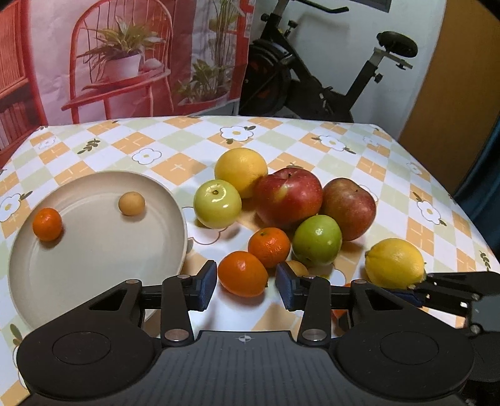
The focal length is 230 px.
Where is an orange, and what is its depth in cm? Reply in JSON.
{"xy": [242, 274], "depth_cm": 17.1}
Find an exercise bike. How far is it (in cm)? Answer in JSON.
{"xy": [269, 89], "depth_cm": 121.0}
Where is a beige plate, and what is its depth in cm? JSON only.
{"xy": [103, 247], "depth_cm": 19.6}
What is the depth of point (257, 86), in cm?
122.9
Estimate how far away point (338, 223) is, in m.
0.21
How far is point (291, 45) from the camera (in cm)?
100.3
